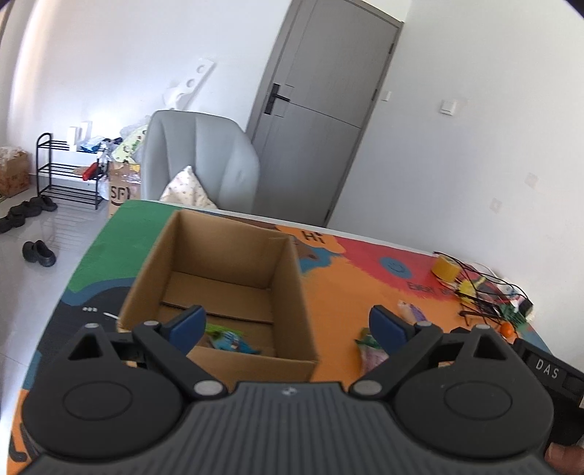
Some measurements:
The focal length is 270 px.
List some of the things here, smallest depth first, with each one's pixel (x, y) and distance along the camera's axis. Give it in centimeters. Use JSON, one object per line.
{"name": "blue green snack packet", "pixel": [229, 341], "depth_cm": 25.9}
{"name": "brown cardboard box", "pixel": [246, 278], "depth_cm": 38.5}
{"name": "orange ball", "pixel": [506, 329], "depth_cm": 49.0}
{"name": "yellow tape roll", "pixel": [445, 269], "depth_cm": 66.0}
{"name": "white patterned pillow", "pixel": [185, 188], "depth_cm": 83.0}
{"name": "gray leather chair", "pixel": [225, 162], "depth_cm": 97.1}
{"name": "brown cardboard box", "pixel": [125, 180], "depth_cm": 148.6}
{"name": "black metal shoe rack", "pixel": [67, 191], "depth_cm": 160.5}
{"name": "gray door", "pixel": [333, 60], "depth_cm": 164.7}

